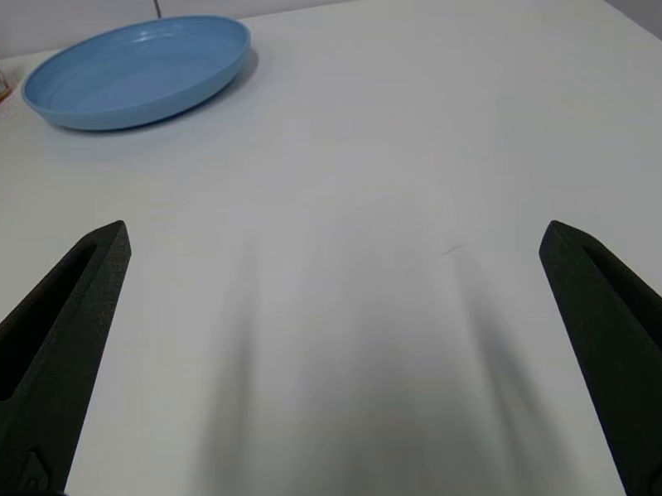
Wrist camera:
Depth reading at pixel (606, 387) (cm)? Digits only.
10.7

Find the depth of pixel (472, 130). [cm] Digits only.
36.0

Does pixel (455, 74) or pixel (474, 297) sit farther from the camera?
pixel (455, 74)

